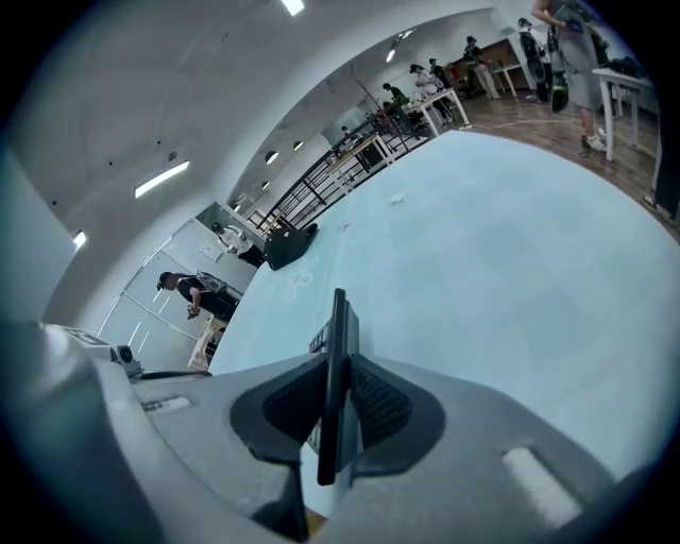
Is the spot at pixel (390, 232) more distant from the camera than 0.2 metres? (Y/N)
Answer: Y
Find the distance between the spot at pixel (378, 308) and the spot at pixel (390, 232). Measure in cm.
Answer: about 14.5 centimetres
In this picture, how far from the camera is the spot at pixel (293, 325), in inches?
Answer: about 11.6 inches
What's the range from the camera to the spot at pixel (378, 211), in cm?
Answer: about 34.8 centimetres
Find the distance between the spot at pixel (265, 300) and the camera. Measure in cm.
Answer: about 50.3 centimetres
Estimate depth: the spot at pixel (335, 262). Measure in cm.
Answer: about 33.5 centimetres
